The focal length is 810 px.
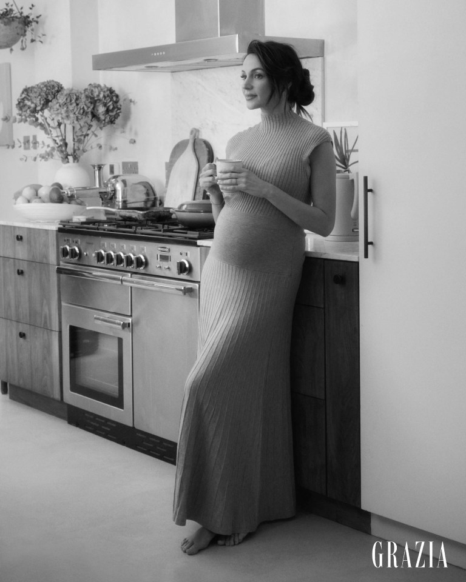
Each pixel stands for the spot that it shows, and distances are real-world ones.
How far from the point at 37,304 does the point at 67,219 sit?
0.41 metres

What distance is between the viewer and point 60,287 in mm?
3539

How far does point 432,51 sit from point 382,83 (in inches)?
6.8

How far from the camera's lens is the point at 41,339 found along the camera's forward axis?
145 inches

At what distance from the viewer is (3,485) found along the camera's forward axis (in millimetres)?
2928

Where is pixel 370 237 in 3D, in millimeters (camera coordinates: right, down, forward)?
(397, -155, 2328)

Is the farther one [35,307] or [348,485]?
[35,307]

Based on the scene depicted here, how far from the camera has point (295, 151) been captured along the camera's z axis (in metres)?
2.40

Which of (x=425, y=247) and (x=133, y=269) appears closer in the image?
(x=425, y=247)

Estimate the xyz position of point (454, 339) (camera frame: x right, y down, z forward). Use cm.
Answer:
(59, 13, 216)

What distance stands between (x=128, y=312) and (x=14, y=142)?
222 cm

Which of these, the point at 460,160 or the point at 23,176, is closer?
the point at 460,160

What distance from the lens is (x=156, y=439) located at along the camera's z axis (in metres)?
3.15

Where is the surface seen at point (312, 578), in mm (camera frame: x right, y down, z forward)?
(221, 797, 2234)

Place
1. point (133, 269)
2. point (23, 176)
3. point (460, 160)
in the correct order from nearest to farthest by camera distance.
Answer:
point (460, 160), point (133, 269), point (23, 176)

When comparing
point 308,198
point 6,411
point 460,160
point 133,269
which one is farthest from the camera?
point 6,411

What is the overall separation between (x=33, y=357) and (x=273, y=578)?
1888 millimetres

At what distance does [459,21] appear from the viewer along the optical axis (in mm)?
2053

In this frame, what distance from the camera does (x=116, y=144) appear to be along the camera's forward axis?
4285 mm

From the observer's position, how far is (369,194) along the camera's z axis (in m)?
2.31

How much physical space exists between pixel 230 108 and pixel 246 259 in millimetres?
1411

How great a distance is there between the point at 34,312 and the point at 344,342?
69.6 inches

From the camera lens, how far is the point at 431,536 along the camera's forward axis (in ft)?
7.73
